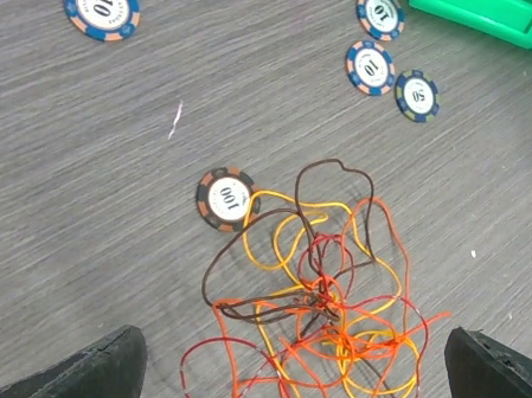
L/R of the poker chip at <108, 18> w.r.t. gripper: left
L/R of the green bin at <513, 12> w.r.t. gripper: right
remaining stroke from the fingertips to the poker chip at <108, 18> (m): 0.22
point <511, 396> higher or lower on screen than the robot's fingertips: lower
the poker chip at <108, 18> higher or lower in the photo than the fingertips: higher
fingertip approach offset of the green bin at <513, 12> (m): 0.32
